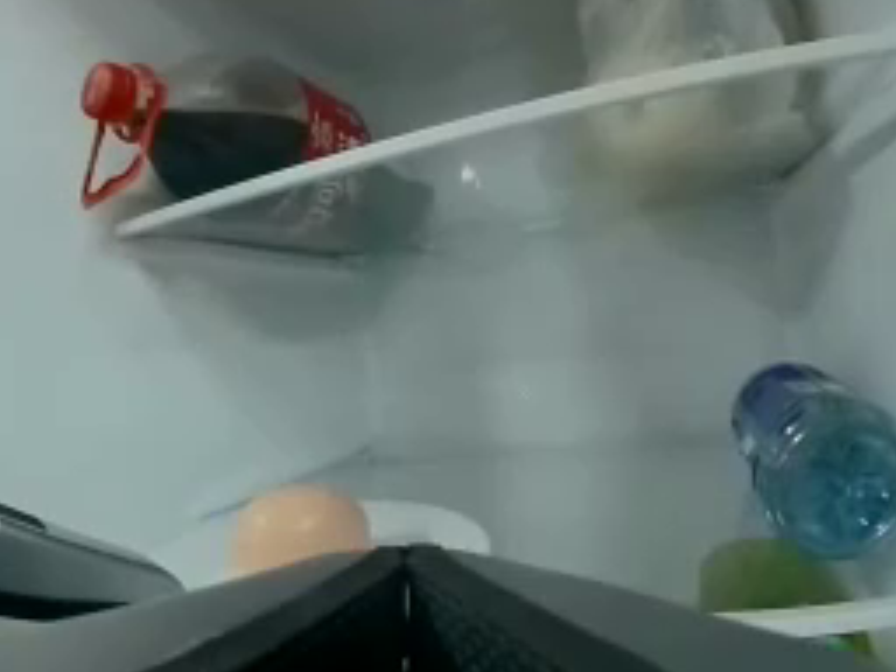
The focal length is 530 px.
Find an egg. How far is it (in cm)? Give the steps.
Pixel: (292, 523)
Endpoints: (232, 538), (363, 511)
Apparent size = √((363 - 232)² + (538 - 511)²) = 134 px
Actual size ≈ 5.7 cm
Depth = focal length · actual size / apparent size = 530 · 5.7 / 134 = 22.5 cm
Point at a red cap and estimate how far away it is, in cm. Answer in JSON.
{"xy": [113, 92], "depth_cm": 22.0}
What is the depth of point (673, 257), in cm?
41.5
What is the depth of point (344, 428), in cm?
48.4
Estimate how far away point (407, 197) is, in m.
0.423
